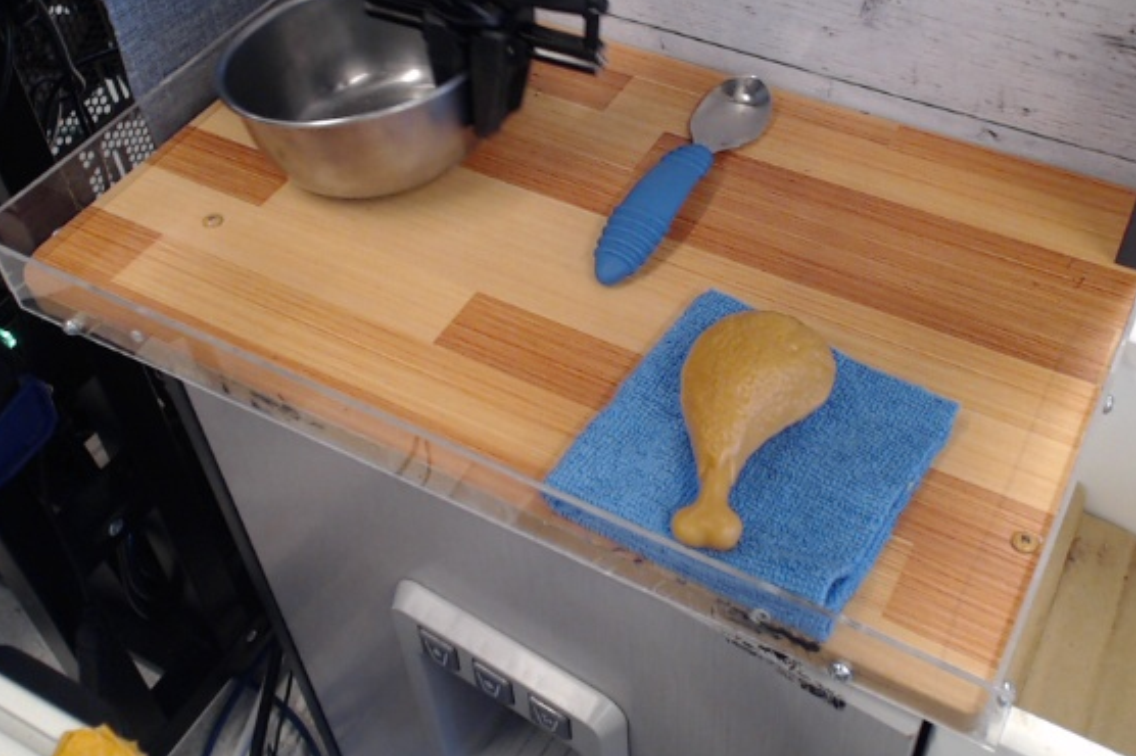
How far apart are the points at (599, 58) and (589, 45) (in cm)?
0.7
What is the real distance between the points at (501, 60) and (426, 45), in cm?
3.3
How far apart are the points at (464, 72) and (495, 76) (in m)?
0.022
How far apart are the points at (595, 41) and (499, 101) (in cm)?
4.7
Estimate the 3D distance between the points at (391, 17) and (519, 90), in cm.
5.9
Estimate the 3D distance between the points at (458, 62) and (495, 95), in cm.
2.0
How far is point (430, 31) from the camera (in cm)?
48.0
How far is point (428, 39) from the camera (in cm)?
48.2
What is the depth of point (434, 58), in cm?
48.7
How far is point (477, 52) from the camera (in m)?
0.502
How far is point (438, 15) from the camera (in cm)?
47.6
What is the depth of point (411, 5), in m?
0.487
